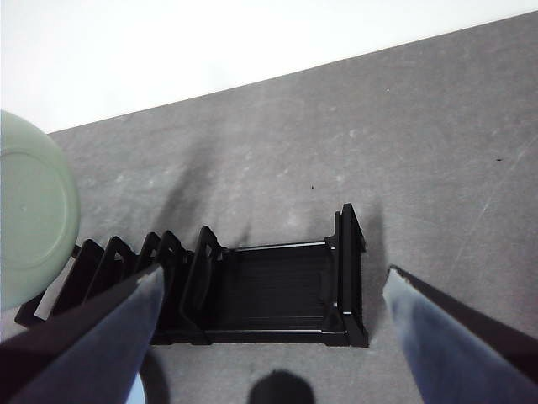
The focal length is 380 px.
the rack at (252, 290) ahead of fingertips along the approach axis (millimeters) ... 263
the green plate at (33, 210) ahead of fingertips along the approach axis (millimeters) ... 213
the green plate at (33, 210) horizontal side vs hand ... left
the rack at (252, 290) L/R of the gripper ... left
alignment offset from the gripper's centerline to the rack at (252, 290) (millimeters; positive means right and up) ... (-27, -188)
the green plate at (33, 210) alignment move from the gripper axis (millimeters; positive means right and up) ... (-225, -65)
